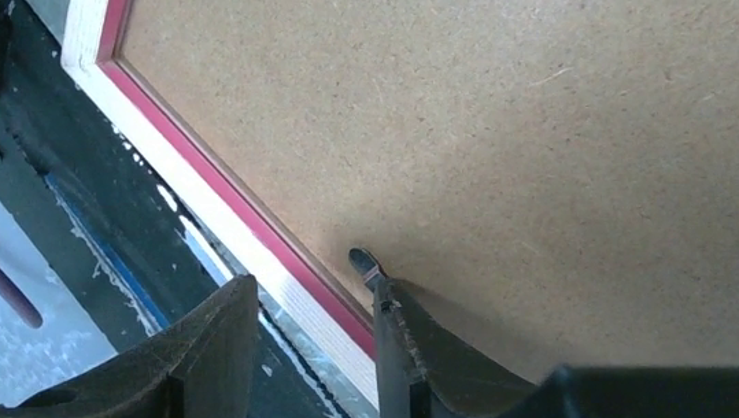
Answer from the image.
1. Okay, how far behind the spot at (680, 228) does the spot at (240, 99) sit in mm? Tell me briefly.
By about 47 mm.
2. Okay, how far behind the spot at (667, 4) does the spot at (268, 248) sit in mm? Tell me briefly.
By about 70 mm.
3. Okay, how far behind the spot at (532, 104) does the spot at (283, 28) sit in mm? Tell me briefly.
By about 24 mm.
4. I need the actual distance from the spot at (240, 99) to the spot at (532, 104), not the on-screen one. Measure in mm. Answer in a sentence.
I get 77 mm.
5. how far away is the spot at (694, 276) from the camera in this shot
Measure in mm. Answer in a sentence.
The spot at (694, 276) sits about 109 mm away.
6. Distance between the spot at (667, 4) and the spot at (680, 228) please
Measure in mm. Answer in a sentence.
They're about 38 mm apart.
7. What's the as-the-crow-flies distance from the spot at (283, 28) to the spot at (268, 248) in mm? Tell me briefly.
Estimated: 60 mm.
